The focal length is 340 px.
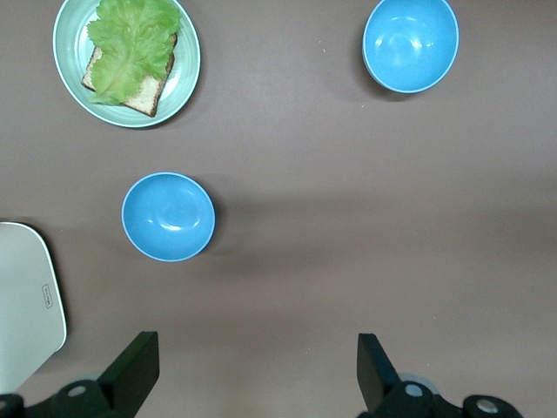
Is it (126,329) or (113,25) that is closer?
(113,25)

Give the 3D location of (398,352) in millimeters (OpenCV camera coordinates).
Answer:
(217, 258, 621)

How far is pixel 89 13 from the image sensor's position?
0.471m

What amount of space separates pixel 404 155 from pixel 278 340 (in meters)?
0.386

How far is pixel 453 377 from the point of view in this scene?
639 millimetres

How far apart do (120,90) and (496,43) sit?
565 millimetres

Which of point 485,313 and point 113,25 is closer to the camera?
point 113,25

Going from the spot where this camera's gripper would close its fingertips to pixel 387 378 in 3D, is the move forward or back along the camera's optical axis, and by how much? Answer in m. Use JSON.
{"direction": "back", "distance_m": 0.050}

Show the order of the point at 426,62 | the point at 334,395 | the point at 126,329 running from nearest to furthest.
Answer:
the point at 426,62, the point at 126,329, the point at 334,395

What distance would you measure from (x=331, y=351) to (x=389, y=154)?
14.32 inches

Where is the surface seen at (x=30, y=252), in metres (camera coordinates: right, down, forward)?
(-0.379, 0.061, 0.504)

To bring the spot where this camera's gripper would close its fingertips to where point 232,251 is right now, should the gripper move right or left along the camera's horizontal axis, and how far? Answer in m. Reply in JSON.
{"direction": "left", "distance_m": 0.070}

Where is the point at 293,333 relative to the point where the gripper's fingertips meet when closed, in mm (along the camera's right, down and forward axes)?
(33, 153, 438)

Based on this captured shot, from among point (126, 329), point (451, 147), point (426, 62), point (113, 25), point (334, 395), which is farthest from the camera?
point (334, 395)

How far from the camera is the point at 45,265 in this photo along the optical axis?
532 mm

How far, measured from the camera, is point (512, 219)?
1.888 ft

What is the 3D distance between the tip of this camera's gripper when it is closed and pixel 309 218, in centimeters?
40.1

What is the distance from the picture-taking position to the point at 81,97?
48.2 cm

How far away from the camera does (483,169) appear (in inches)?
21.79

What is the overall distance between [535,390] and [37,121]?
100.2 cm

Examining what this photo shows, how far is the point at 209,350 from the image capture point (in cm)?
60.2

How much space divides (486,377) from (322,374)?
32.0 centimetres

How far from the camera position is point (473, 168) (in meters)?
0.552

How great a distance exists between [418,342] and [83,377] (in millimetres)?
611

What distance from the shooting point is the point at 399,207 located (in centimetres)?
56.1

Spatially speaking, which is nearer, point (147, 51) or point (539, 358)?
point (147, 51)

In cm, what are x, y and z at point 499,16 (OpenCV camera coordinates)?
(32.8, -29.5, 50.4)
